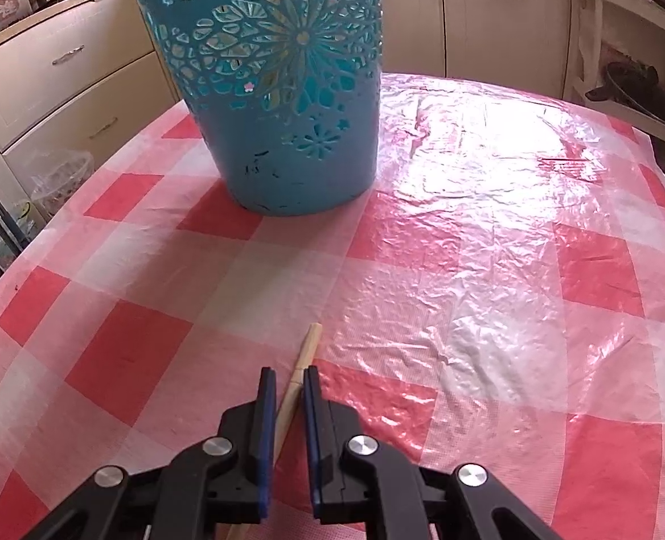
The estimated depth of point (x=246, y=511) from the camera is 2.4 inches.
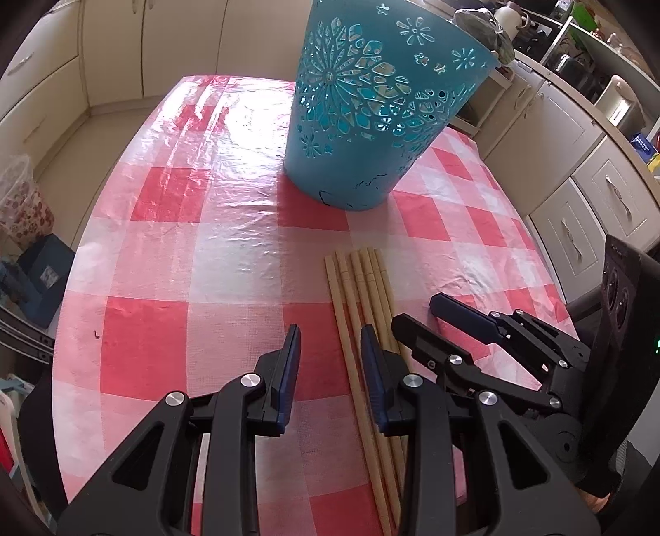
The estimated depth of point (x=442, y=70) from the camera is 3.5 inches.
